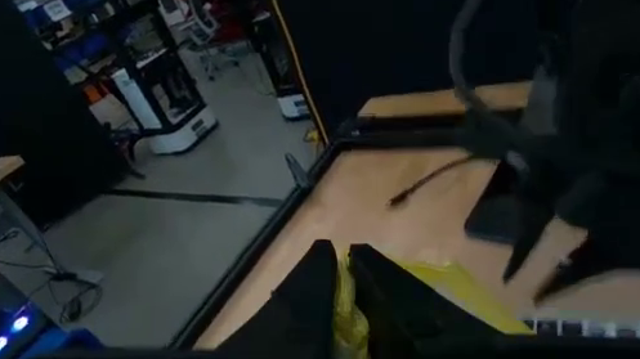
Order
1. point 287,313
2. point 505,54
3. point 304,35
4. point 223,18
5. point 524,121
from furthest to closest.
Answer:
point 223,18
point 304,35
point 505,54
point 524,121
point 287,313

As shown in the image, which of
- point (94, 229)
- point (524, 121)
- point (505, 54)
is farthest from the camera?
point (94, 229)

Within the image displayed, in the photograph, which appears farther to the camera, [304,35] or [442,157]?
[304,35]

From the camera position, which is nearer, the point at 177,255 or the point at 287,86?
the point at 177,255

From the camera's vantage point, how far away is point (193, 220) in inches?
100.61

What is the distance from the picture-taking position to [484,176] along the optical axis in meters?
0.563

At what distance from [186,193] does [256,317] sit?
9.829ft

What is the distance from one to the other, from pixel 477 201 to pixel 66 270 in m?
2.585

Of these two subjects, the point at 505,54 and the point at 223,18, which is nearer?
the point at 505,54

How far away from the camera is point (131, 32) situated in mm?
3340

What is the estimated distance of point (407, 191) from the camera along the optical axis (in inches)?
23.29

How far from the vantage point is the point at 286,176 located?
2606mm

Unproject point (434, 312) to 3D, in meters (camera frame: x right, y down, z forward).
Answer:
(0.018, 0.021, 0.066)

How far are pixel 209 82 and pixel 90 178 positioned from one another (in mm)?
2131

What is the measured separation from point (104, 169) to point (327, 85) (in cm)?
255.8

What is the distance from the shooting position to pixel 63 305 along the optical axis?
2250 mm

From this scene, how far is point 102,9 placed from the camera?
303.8 centimetres

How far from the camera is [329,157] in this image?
2.389ft

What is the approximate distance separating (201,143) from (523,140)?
3.525 metres

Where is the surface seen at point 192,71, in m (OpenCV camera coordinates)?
(-1.491, -1.260, 4.782)

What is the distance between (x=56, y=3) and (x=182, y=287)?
103.36 inches

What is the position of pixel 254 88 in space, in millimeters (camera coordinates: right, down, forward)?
(-680, -936, 4256)

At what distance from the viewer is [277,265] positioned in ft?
1.846
